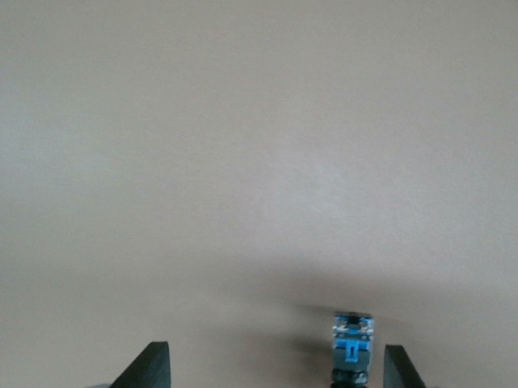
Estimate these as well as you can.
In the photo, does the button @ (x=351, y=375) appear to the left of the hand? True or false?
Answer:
false
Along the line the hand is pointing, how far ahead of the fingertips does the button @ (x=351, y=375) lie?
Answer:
0.098 m
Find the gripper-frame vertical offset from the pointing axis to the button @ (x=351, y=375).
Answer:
down 0.067 m
